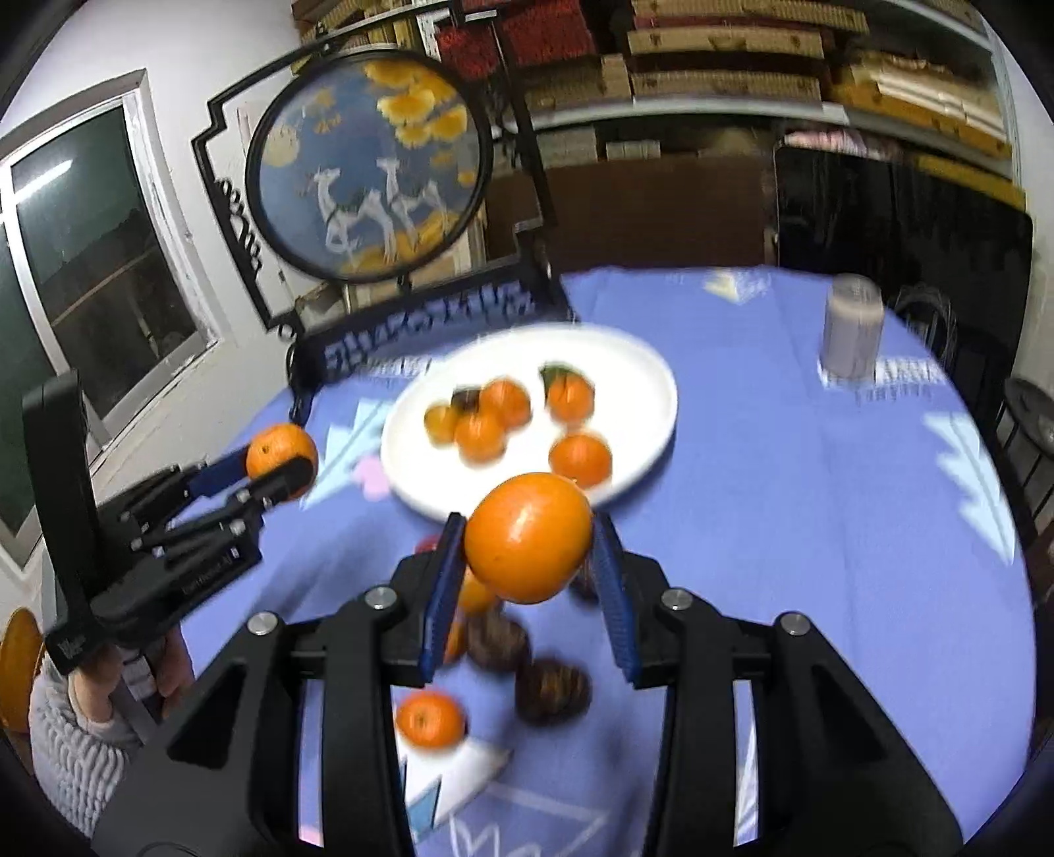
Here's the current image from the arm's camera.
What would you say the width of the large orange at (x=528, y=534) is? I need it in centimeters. About 3 centimeters across.
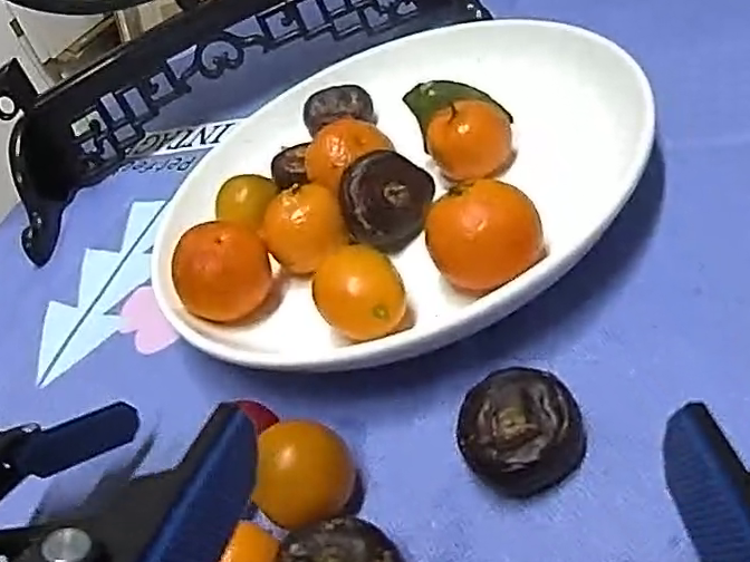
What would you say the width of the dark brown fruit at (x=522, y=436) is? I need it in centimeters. About 4 centimeters across.
